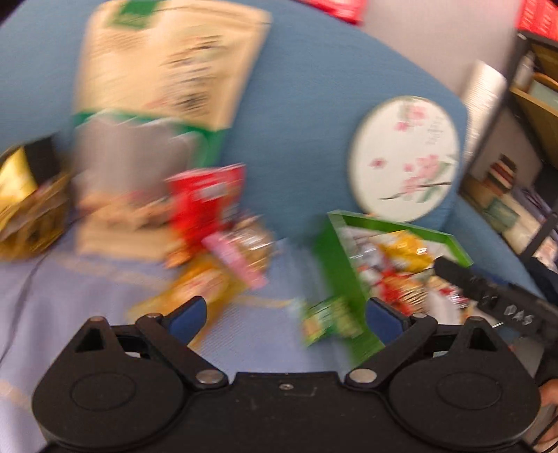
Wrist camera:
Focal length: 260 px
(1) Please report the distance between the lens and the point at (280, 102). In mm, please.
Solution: 279
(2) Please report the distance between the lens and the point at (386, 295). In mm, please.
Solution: 285
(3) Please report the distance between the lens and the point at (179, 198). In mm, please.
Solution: 226
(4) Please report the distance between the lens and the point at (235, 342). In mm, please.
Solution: 225
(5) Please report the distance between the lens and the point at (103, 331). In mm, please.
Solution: 69
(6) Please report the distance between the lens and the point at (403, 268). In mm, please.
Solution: 333
